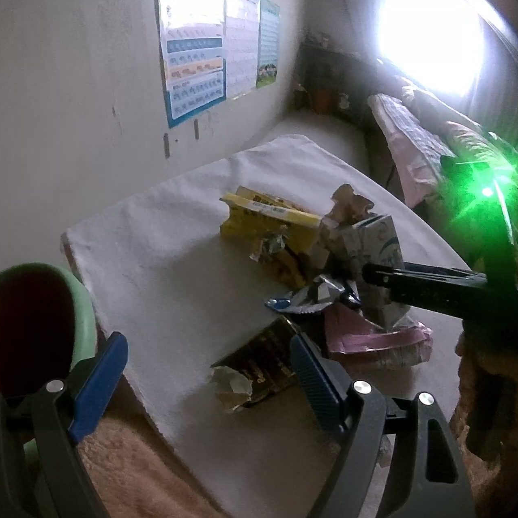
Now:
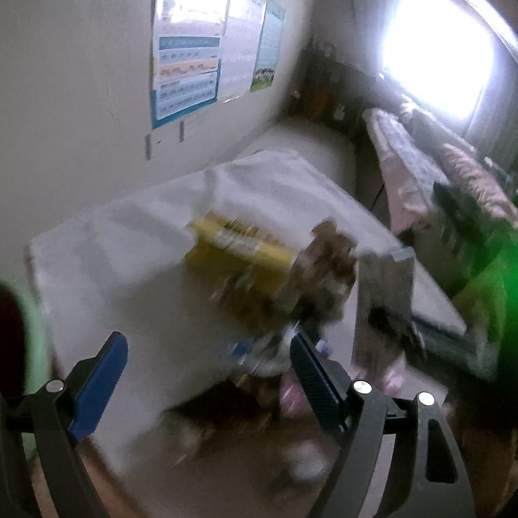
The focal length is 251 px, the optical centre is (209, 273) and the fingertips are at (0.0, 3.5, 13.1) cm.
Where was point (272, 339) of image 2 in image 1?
[309, 290]
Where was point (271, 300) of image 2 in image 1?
[303, 259]
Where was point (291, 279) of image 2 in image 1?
[318, 241]
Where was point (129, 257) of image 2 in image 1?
[165, 235]
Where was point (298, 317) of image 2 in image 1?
[330, 271]
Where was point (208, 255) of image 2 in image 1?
[242, 223]
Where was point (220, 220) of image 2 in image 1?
[249, 194]
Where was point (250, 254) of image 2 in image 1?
[282, 215]
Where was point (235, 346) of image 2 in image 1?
[275, 301]
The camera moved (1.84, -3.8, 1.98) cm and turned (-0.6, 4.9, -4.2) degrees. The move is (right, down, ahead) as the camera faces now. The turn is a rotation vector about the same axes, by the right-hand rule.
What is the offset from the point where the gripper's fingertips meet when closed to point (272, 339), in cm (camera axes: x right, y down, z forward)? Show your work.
Same point in image 1: (309, 290)
Lens distortion: small
Without the rotation = (309, 290) rotated by (0.6, -4.9, 4.2) degrees = (283, 293)
Parallax in y = 293 - 339 = -46 px
Pixels from centre = 293 - 273 = 20 px
Depth = (focal length * move down - pixels from centre * move ahead) / parallax = (251 * (-3.8) - 20 * 1.98) / (-46) = (-953.8 - 39.6) / (-46) = -993.4 / (-46) = 21.6 cm
Right of the camera ~ 5.7 cm
Down from the camera ~ 6.0 cm
Offset = (right, down, depth) - fingertips = (5.7, 6.0, 21.6) - (0.0, 3.5, 13.1) = (5.7, 2.5, 8.5) cm
If I closed now, would that point be between the fingertips? no
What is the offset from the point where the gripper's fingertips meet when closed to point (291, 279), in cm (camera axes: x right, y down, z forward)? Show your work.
Same point in image 1: (318, 241)
Lens distortion: too large to triangulate
Depth ~ 24.6 cm
Right of the camera ~ 8.3 cm
Down from the camera ~ 0.7 cm
Offset = (right, down, depth) - fingertips = (8.3, 0.7, 24.6) - (0.0, 3.5, 13.1) = (8.3, -2.8, 11.5) cm
If I closed now, would that point be between the fingertips? no
